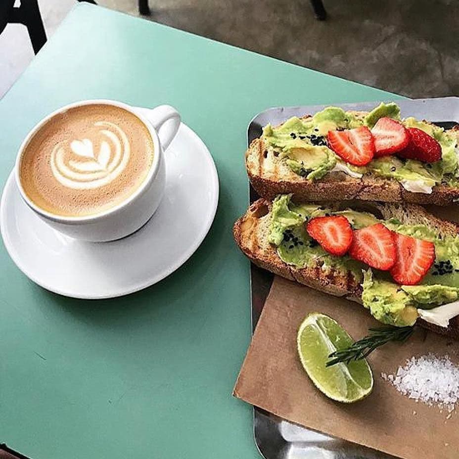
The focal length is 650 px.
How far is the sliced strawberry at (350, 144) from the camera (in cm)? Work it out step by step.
Edge pixels: (328, 145), (374, 145)
Real span ≈ 3.1 cm
Apparent span = 374 − 328 = 46 px
Distance from the camera = focal length × real span / apparent span = 650 × 3.1 / 46 = 43.8 cm
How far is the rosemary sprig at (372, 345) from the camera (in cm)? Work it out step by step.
Edge pixels: (326, 366), (408, 326)
Real span ≈ 5.6 cm
Apparent span = √((408 − 326)² + (366 − 326)²) = 91 px
Distance from the camera = focal length × real span / apparent span = 650 × 5.6 / 91 = 40.0 cm
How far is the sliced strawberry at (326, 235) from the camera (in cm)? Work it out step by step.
Edge pixels: (306, 231), (353, 231)
Real span ≈ 3.0 cm
Apparent span = 353 − 306 = 47 px
Distance from the camera = focal length × real span / apparent span = 650 × 3.0 / 47 = 41.5 cm
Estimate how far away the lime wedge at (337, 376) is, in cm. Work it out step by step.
Edge pixels: (304, 319), (360, 400)
Real span ≈ 6.0 cm
Apparent span = √((360 − 304)² + (400 − 319)²) = 98 px
Distance from the camera = focal length × real span / apparent span = 650 × 6.0 / 98 = 39.8 cm
